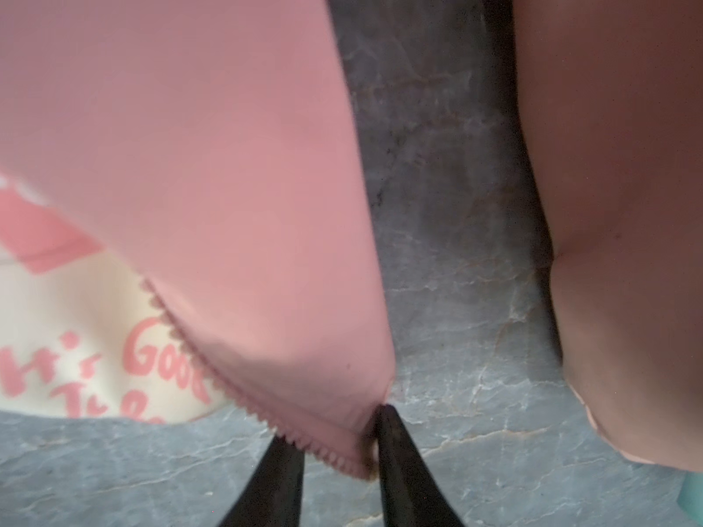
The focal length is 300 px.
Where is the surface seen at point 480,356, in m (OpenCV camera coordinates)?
(0.060, 0.040, 0.141)

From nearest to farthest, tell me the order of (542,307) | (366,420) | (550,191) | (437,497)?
(437,497), (366,420), (550,191), (542,307)

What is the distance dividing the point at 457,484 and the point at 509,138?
16.1 centimetres

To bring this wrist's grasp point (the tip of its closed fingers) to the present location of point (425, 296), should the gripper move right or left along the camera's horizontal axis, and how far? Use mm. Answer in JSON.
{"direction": "right", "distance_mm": 34}

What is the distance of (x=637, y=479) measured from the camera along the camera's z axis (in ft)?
0.701

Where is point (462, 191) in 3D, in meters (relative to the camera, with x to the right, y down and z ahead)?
(0.043, -0.026, 0.114)

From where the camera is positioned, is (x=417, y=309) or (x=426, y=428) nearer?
(x=417, y=309)

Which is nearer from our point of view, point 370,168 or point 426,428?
point 370,168

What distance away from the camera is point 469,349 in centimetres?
13.7

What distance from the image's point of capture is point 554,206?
0.111m

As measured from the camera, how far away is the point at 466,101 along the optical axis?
0.344 ft

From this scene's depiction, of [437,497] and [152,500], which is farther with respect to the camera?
[152,500]

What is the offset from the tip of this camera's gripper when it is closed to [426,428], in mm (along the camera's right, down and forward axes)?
(40, 25, 48)

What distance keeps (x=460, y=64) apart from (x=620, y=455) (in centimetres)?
24.3

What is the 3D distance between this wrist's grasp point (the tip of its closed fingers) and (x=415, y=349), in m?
0.048

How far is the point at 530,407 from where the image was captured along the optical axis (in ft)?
0.527

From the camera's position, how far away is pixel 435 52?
0.097 metres

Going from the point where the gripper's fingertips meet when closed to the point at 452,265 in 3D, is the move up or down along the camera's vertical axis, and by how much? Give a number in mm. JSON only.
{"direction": "up", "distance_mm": 47}

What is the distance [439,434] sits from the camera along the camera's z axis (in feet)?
0.483

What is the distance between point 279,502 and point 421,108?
112 millimetres

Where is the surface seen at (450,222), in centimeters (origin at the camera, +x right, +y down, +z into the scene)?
(3.9, -1.5, 11.7)

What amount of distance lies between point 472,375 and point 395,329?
0.049 m

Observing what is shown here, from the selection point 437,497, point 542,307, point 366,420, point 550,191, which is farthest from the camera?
point 542,307

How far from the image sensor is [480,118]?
0.355ft

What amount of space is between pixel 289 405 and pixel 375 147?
0.080 m

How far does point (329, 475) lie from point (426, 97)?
15.0 cm

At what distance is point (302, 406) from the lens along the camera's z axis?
83 mm
